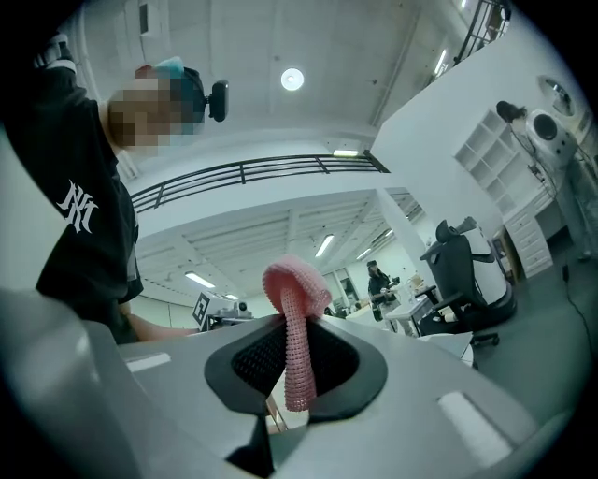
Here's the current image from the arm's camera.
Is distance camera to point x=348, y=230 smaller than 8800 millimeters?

yes

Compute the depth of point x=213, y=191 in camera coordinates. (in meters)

roughly 1.935 meters

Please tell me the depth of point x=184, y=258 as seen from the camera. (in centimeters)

roughly 259.8 centimeters

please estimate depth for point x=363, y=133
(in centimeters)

roughly 432.6 centimeters

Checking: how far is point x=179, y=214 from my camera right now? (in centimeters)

roughly 164.1 centimeters

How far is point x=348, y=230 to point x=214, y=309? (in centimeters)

roughly 464.7 centimeters

